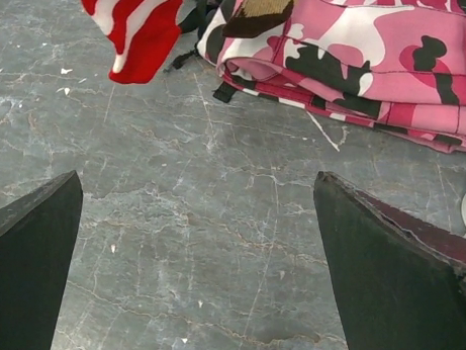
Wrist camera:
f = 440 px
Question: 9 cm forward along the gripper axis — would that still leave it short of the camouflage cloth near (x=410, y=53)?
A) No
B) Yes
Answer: B)

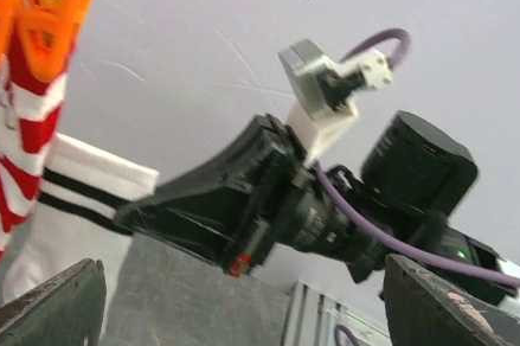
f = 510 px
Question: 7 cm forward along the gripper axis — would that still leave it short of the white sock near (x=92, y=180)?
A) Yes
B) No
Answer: A)

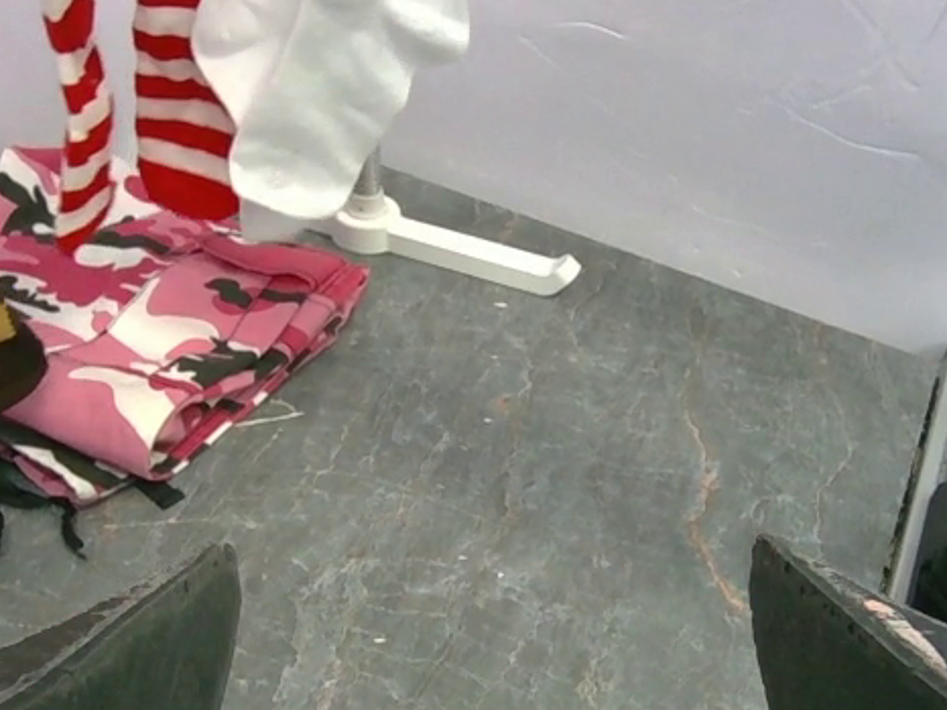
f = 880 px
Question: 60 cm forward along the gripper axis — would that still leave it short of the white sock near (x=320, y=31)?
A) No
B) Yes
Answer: A)

